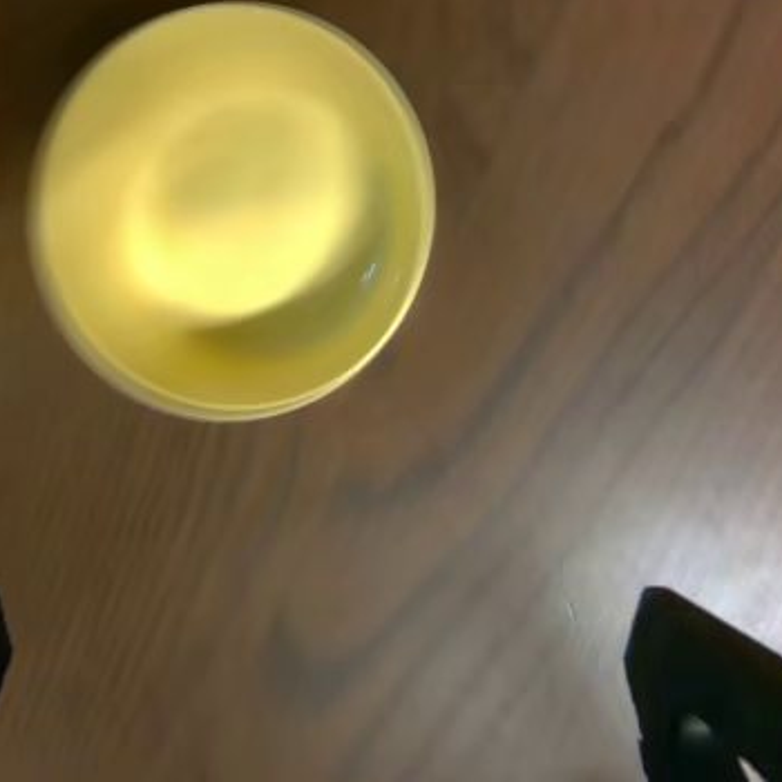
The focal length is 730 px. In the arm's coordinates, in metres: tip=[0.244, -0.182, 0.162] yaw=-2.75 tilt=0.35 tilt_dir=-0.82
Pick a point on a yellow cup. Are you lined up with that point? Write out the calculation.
Yellow cup: at (231, 215)
Spot straight below the gripper: (368, 426)
Offset right in the picture ≈ -0.049 m
Offset up in the picture ≈ 0.075 m
Picture right, in the arm's axes = (cos(yaw), sin(yaw)) = (cos(-2.75), sin(-2.75)) = (-0.924, -0.382)
Picture up, in the arm's axes = (-sin(yaw), cos(yaw)) = (0.382, -0.924)
Move = offset right × picture right + offset up × picture up = -0.049 × (-0.924, -0.382) + 0.075 × (0.382, -0.924) = (0.074, -0.051) m
Goal = tip + move = (0.244, -0.182) + (0.074, -0.051) = (0.318, -0.233) m
Distance to move = √(0.074² + (-0.051)²) = 0.090 m
Lined up (within 0.02 m)? 0.090 ≥ 0.02, so no
